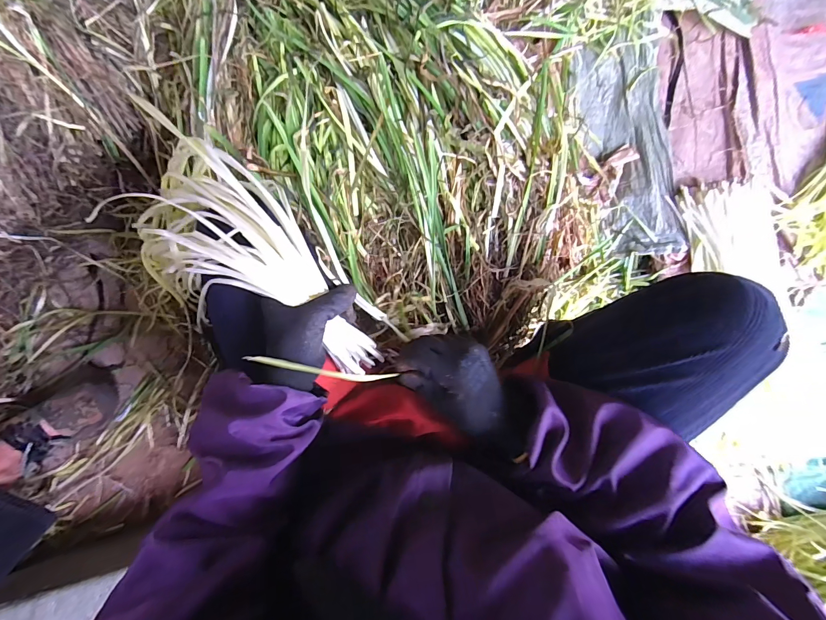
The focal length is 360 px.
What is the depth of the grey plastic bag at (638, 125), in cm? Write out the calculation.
Opposite edges: (622, 45), (655, 254)
Real size ~ 39.7 cm
Size in the image = sqrt((655 - 622)**2 + (254 - 45)**2) = 212 px
Distance = focal length * real size / size in the image = 360 * 39.7 / 212 = 67.4 cm
